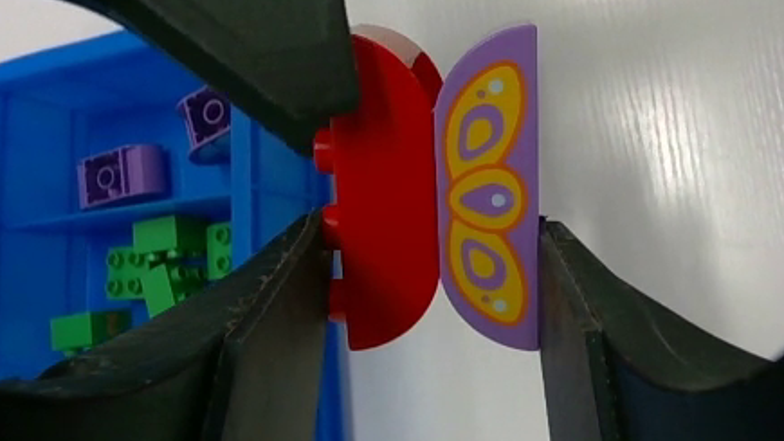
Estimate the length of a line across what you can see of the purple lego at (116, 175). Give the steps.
Actual size ≈ 5.4 cm
Endpoints: (80, 182), (164, 168)
Size in the image = sqrt((164 - 80)^2 + (182 - 168)^2) = 85 px
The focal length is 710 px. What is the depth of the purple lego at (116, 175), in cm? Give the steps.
Distance = focal length * actual size / size in the image = 710 * 5.4 / 85 = 45.1 cm
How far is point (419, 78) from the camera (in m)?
0.131
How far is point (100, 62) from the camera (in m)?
0.384
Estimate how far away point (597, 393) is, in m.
0.081
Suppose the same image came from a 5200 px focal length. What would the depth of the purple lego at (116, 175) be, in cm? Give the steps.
Distance = focal length * actual size / size in the image = 5200 * 5.4 / 85 = 330.4 cm
